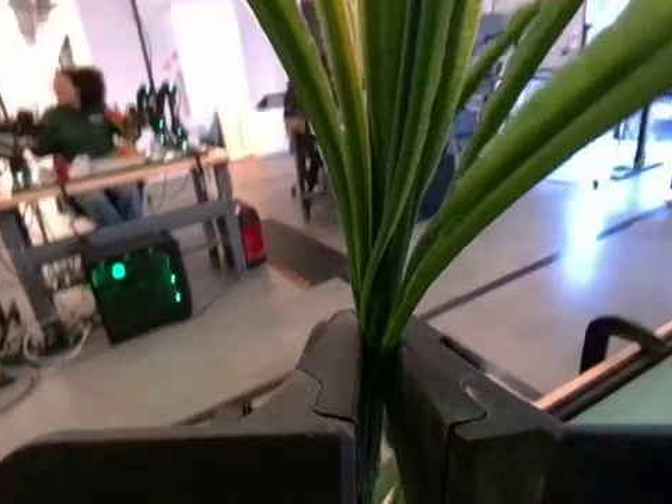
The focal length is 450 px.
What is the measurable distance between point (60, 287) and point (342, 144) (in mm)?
3044

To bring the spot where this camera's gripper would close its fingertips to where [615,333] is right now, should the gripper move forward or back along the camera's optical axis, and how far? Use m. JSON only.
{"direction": "forward", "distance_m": 0.538}

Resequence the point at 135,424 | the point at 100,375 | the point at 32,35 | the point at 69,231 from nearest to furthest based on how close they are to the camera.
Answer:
1. the point at 135,424
2. the point at 100,375
3. the point at 69,231
4. the point at 32,35

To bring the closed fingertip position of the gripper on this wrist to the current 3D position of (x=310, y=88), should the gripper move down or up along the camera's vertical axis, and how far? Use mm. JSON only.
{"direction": "up", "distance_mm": 49}

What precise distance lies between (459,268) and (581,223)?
3.576 ft

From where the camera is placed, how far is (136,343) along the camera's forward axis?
8.212 feet

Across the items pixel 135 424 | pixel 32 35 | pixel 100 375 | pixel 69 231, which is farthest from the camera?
pixel 32 35

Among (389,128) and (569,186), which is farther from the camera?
(569,186)

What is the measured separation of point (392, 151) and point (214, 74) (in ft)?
16.365

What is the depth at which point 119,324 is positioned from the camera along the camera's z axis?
2565 mm

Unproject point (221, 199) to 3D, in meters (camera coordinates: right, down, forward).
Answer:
(-0.738, -0.338, 2.926)

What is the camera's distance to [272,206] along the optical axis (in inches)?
170.33

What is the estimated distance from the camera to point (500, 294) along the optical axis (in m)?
2.481

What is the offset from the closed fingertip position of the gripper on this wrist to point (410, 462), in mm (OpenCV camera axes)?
(4, 16, -33)

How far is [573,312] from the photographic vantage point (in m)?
2.235

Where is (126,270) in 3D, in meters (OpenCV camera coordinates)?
(-1.173, 0.106, 2.520)

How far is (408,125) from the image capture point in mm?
82

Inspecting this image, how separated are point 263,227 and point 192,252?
0.777 metres

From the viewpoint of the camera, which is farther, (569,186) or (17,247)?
(569,186)

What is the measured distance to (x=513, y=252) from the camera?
292.0 centimetres

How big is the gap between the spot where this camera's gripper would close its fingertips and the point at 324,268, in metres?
2.928

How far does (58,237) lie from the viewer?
8.458ft

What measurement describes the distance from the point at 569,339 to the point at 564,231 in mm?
1293

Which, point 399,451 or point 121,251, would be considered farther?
point 121,251

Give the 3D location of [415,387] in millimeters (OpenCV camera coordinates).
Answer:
(13, 22, 73)

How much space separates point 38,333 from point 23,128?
118.3 centimetres

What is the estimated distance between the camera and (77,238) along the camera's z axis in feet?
8.298
